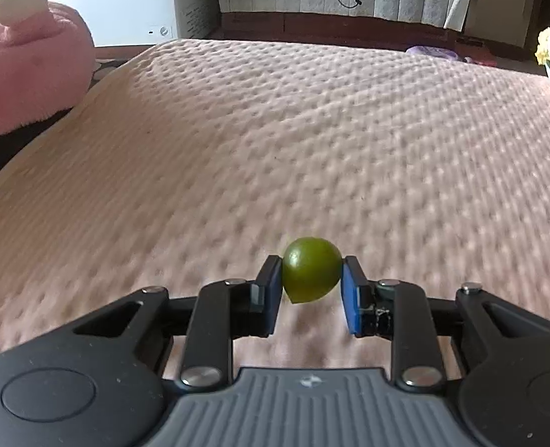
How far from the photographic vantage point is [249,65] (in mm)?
422

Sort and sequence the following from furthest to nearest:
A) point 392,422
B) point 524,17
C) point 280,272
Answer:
point 524,17 > point 280,272 > point 392,422

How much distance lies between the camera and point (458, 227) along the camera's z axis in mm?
230

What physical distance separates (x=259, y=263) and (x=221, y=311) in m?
0.126

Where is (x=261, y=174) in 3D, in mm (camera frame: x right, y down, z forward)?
(-10, -36, 276)

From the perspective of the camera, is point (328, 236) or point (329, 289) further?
point (328, 236)

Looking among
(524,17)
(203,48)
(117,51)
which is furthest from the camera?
(524,17)

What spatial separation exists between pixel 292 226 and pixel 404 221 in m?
0.074

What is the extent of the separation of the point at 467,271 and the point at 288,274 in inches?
4.79

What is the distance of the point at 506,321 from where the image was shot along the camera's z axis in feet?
0.260

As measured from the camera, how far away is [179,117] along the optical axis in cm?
33.6

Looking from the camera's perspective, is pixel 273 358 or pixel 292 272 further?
pixel 273 358

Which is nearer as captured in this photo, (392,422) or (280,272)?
(392,422)

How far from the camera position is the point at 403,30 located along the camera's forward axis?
1484 millimetres

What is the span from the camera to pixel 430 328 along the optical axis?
7.8 cm

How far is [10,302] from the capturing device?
0.632ft

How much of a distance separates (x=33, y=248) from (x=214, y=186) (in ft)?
0.467

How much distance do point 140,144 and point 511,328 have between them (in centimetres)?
30.4

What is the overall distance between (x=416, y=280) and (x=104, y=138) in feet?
0.938

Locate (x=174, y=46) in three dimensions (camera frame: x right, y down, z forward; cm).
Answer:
(-15.1, -25.0, 48.4)

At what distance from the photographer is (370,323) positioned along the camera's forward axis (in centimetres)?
10.8

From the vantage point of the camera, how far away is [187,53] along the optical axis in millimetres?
462

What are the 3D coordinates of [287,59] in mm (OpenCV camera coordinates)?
(12, -204, 436)
